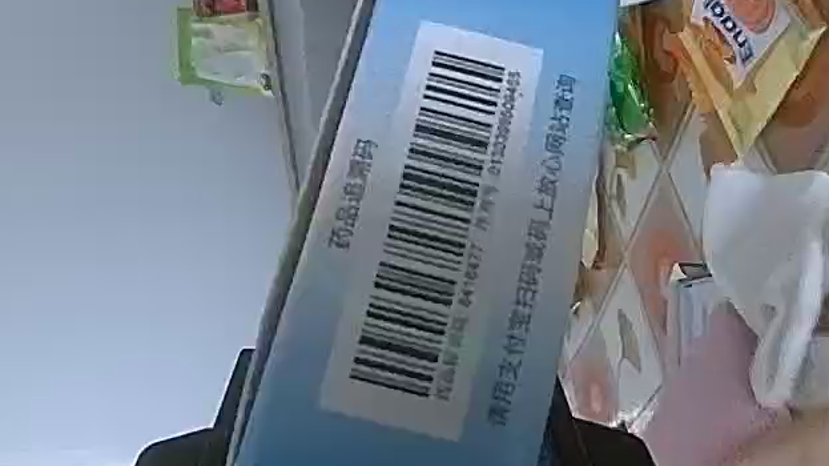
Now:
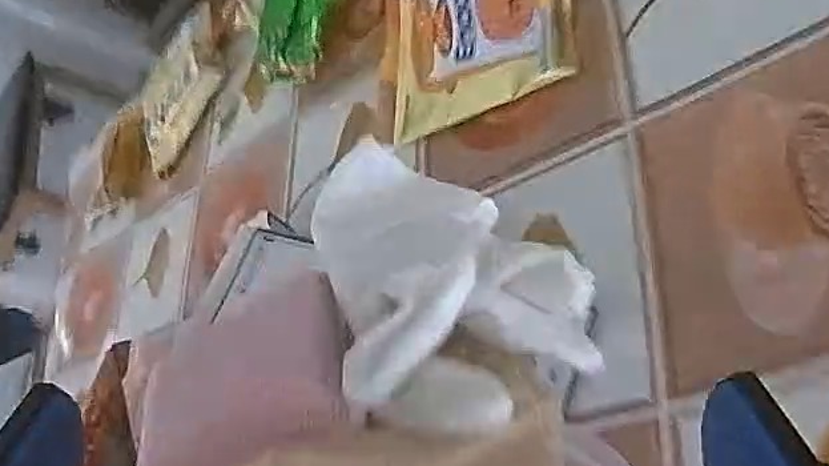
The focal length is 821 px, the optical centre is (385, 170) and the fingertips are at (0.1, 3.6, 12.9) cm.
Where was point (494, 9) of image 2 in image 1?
[744, 6]
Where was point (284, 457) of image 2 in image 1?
out of view
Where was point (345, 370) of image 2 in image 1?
[753, 384]
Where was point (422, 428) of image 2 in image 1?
[822, 403]
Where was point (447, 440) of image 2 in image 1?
out of view
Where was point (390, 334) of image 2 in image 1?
[776, 337]
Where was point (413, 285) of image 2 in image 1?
[778, 288]
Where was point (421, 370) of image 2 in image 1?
[808, 355]
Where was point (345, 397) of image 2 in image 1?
[762, 405]
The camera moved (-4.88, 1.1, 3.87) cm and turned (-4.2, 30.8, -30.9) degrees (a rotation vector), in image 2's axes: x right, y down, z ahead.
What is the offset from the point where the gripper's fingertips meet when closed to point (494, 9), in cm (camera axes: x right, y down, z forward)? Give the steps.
Same point in image 1: (744, 6)
Lens distortion: too large to triangulate
Depth by eye ≈ 33.4 cm
Right of the camera ≈ 4.5 cm
Down from the camera ≈ -6.7 cm
From the fingertips = (right, down, depth) − fingertips = (4.5, -6.7, 33.4) − (0.1, 3.6, 12.9) = (4.4, -10.3, 20.5) cm
Between the fingers? no
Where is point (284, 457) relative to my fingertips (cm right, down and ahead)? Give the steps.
Same point in image 1: out of view, so can't triangulate
Depth by eye ≈ 19.6 cm
Right of the camera ≈ -2.5 cm
Down from the camera ≈ 7.2 cm
From the fingertips = (right, down, depth) − fingertips = (-2.5, 7.2, 19.6) − (0.1, 3.6, 12.9) = (-2.6, 3.6, 6.7) cm
Between the fingers? no
